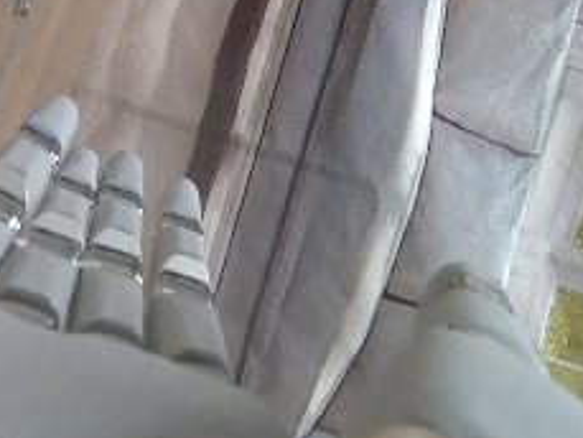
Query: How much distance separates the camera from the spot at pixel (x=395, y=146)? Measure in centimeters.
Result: Around 63.7 cm.
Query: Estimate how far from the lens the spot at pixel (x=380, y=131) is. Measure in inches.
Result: It's 25.0 in away.
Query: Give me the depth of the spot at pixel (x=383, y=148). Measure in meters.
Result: It's 0.635 m away.
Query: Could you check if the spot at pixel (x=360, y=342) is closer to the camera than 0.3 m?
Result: No.
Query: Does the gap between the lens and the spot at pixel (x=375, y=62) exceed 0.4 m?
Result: Yes.
